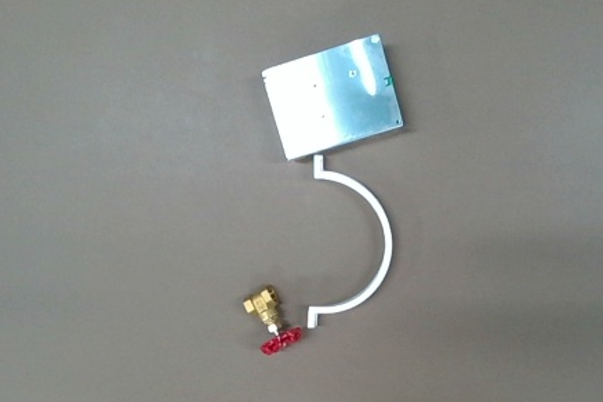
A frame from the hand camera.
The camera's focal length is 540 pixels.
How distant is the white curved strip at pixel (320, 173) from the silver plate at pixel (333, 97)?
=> 83 millimetres
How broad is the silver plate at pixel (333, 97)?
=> 129 millimetres
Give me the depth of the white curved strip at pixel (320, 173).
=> 599 millimetres
